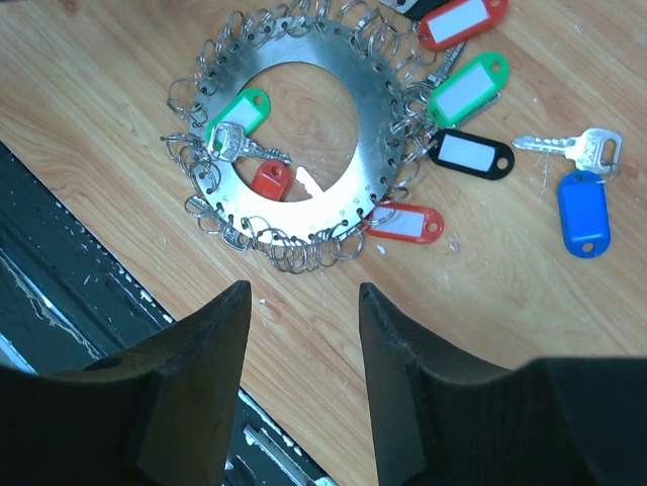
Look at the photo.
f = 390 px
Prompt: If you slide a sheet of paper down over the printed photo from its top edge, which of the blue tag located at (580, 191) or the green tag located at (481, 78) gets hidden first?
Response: the green tag

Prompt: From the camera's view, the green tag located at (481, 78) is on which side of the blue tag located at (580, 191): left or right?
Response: left

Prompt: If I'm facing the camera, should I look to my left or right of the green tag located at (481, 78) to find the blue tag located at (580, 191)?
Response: left

